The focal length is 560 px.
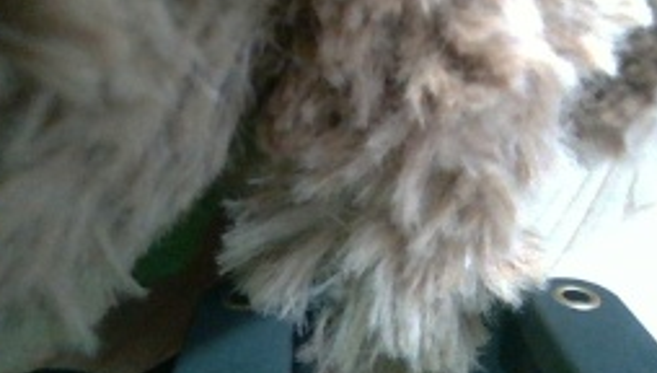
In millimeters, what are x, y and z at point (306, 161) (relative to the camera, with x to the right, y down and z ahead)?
(-3, -3, 73)

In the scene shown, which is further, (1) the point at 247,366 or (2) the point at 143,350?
(2) the point at 143,350

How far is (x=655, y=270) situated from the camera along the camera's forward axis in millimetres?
151

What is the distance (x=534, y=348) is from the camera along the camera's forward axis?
6.9 cm

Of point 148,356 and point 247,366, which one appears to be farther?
point 148,356

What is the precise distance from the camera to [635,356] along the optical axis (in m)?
0.062

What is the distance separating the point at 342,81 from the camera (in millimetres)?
69

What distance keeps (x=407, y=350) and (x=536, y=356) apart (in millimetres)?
17

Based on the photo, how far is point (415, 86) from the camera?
68 millimetres

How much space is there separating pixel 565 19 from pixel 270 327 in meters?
0.055

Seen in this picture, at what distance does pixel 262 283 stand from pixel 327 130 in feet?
0.071

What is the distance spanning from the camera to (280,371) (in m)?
0.062

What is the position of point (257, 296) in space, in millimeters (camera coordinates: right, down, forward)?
(-9, 15, 74)

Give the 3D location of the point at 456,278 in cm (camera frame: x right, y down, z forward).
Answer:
(1.7, 1.2, 7.3)

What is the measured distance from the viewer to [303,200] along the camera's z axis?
0.240 ft

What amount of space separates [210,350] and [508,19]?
53 mm

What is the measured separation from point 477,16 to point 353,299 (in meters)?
0.038

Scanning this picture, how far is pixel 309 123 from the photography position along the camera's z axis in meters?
0.072

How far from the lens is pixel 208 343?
2.65 inches
